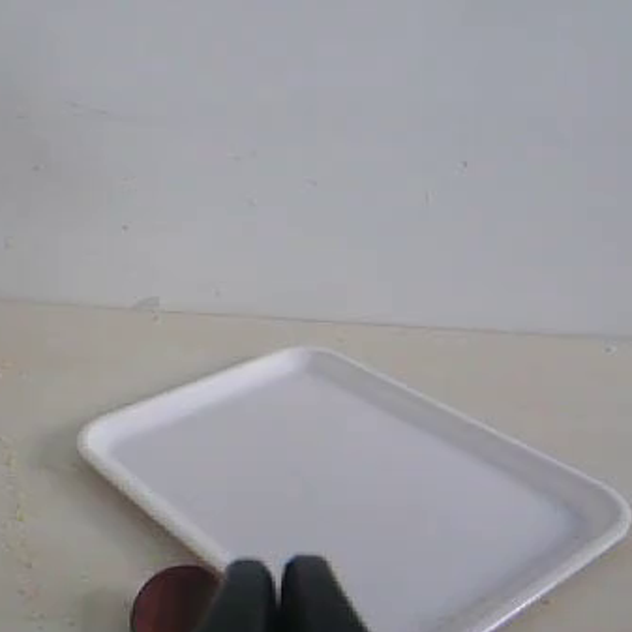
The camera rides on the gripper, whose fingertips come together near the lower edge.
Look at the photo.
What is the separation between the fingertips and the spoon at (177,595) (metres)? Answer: ~0.285 m
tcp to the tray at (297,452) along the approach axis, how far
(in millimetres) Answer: ~381 mm
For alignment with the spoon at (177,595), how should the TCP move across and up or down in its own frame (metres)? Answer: left 0.042 m, down 0.153 m
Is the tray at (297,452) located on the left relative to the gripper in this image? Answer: no
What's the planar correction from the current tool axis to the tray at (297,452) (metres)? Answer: right 0.013 m, down 0.154 m
